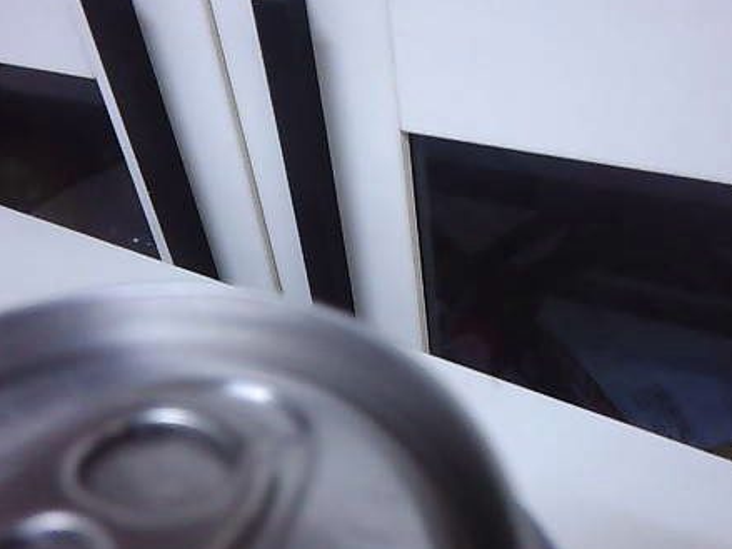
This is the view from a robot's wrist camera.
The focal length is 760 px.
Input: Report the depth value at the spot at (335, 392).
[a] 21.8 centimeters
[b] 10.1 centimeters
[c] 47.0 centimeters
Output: [a]
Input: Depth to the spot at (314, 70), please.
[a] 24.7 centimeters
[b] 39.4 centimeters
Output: [a]
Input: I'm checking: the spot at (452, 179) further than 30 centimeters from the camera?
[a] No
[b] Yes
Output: [a]
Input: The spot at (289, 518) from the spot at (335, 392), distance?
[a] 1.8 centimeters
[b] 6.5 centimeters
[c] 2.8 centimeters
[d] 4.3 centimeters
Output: [d]
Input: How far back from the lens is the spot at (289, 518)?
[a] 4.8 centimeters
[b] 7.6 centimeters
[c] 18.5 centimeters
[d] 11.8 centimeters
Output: [c]
